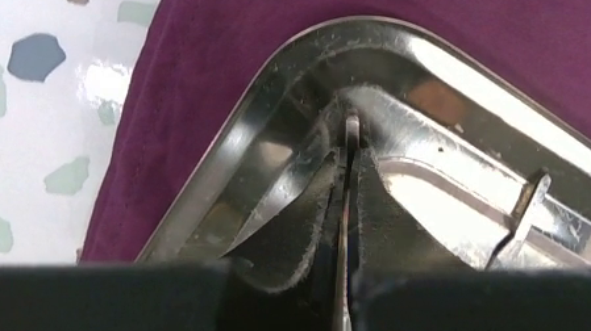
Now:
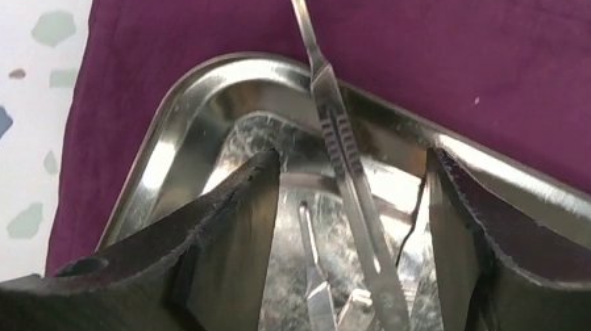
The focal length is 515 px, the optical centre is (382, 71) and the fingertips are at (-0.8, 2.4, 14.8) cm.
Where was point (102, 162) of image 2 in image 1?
[174, 121]
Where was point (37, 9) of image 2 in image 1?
out of view
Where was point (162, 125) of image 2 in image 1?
[256, 88]
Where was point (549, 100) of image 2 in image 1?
out of view
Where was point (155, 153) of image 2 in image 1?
[241, 119]
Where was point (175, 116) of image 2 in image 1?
[273, 79]
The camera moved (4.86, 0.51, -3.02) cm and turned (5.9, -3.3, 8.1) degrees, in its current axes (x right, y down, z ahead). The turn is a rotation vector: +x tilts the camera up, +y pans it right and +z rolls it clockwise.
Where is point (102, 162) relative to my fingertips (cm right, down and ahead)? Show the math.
Same point in image 1: (174, 121)
Lens distortion: small
Without the rotation = (174, 121) rotated by (-5.9, 3.3, -8.1) degrees = (217, 200)
Disparity in x = 217 − 102 = 115 px
Pixels from centre = 217 − 382 = -165 px
Depth = (focal length × move right − pixels from centre × move ahead) / disparity = (515 × 4.86 − (-165) × (-3.02)) / 115 = (2502.9 − 498.3) / 115 = 2004.6 / 115 = 17.4 cm
Right of the camera = (x − centre x) × depth / focal length = (102 − 382) × 17.4 / 515 = -9.5 cm
Down from the camera = (y − centre y) × depth / focal length = (162 − 71) × 17.4 / 515 = 3.1 cm
From the fingertips = (right, down, depth) − fingertips = (-9.5, 3.1, 17.4) − (-0.8, 2.4, 14.8) = (-8.7, 0.7, 2.6) cm
Would the fingertips close on that exact spot? no
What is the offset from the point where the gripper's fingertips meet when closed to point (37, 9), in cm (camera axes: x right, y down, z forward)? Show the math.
Same point in image 1: out of view, so can't triangulate
Estimated depth ≈ 16.6 cm
Right of the camera ≈ -11.3 cm
Down from the camera ≈ -2.0 cm
From the fingertips = (right, down, depth) − fingertips = (-11.3, -2.0, 16.6) − (-0.8, 2.4, 14.8) = (-10.5, -4.4, 1.8) cm
Would the fingertips close on that exact spot? no
